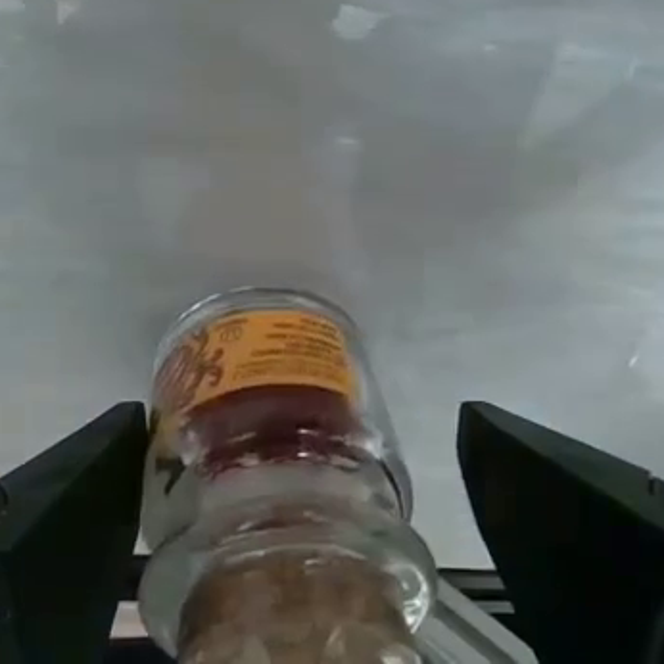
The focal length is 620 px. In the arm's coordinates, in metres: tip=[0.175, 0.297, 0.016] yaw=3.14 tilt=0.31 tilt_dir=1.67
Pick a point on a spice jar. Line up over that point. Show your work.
Spice jar: pixel (279, 451)
Spot straight below the gripper: (301, 354)
Offset right in the image: about -0.008 m
Offset up in the image: about 0.014 m (as if seen from straight overhead; perspective puts the point's pixel below the landing spot)
Image right, in the arm's axes = (cos(yaw), sin(yaw)) = (cos(3.14), sin(3.14)) = (-1.000, 0.002)
Image up, in the arm's axes = (-sin(yaw), cos(yaw)) = (-0.002, -1.000)
Move = offset right * image right + offset up * image up = -0.008 * (-1.000, 0.002) + 0.014 * (-0.002, -1.000) = (0.008, -0.014) m
New position = tip + move = (0.175, 0.297) + (0.008, -0.014) = (0.183, 0.283) m
Length of the move = sqrt(0.008^2 + (-0.014)^2) = 0.016 m
Already lined up (within 0.02 m)? 0.016 < 0.02, so yes
